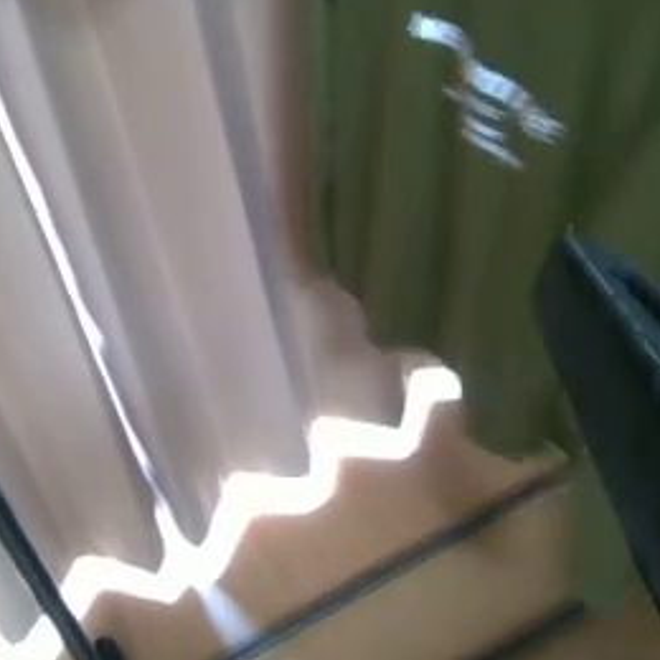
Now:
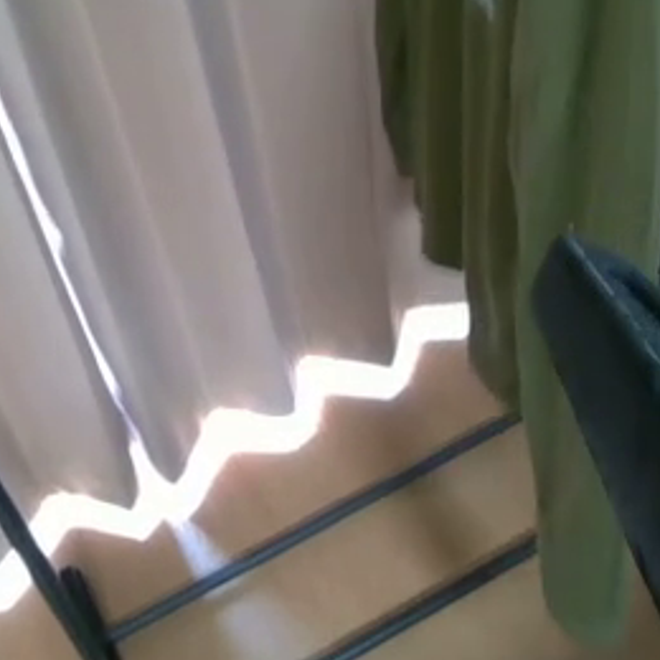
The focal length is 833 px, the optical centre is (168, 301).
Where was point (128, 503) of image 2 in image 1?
[154, 567]
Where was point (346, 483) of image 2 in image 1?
[368, 550]
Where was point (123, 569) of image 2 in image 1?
[153, 636]
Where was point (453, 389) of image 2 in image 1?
[463, 451]
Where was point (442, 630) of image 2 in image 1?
out of view
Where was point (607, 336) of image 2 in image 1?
on the gripper
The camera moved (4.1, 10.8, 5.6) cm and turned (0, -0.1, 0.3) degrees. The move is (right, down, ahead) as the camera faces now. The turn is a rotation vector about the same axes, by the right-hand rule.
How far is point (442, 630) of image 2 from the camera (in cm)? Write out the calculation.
Match in image 1: out of view, so can't triangulate
Estimated depth ≈ 91.9 cm
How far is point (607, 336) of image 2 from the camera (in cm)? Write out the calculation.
Match in image 1: it moves with the camera, so can't triangulate
Estimated depth ≈ 12.2 cm
